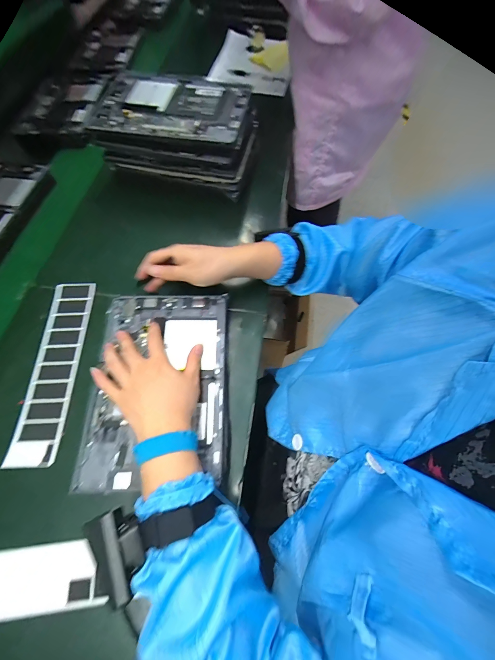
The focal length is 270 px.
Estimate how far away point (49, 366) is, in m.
0.39
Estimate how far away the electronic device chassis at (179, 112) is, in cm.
47.5
